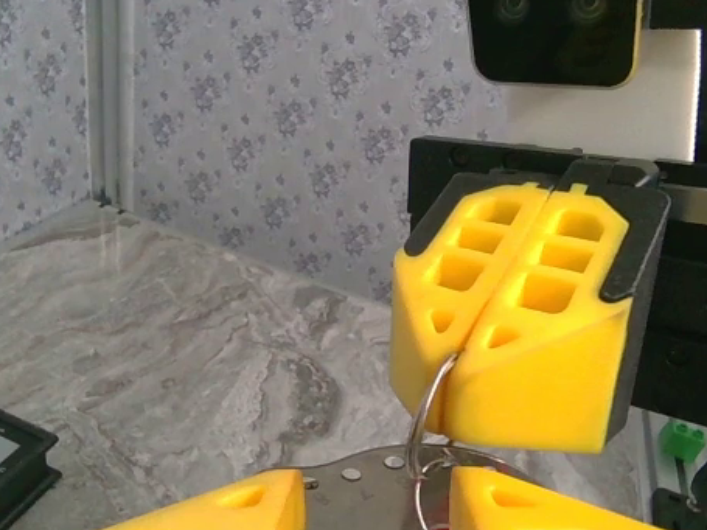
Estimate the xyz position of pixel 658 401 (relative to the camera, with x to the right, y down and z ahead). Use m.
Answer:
(0.084, 0.038, 0.165)

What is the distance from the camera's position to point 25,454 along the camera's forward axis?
1.377ft

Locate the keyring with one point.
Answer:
(429, 415)

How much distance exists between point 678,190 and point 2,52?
0.702m

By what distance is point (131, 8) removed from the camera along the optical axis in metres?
0.757

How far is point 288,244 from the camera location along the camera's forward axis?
83.6 cm

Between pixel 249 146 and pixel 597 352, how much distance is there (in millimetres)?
725

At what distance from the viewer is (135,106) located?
82.0 centimetres

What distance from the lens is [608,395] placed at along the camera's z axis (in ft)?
0.379

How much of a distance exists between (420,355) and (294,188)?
699 mm

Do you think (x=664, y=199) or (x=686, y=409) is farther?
(x=686, y=409)

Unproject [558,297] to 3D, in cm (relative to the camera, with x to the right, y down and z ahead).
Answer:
(4.1, 0.7, 12.1)

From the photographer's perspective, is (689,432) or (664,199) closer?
(664,199)

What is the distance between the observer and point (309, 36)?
0.706 metres

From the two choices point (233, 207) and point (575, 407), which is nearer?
point (575, 407)

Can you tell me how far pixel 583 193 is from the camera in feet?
0.469

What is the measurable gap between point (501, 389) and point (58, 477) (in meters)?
0.445

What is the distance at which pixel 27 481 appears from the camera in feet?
1.387
